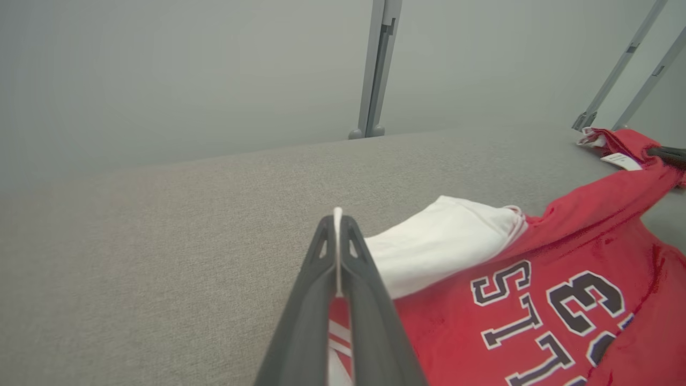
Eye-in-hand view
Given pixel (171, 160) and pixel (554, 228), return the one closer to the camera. Pixel (554, 228)
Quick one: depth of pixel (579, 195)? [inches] 9.0 inches
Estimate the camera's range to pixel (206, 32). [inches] 18.4 inches
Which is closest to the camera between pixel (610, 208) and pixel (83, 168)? Pixel (610, 208)
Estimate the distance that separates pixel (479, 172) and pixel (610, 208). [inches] 6.0 inches
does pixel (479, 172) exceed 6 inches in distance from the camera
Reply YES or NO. YES
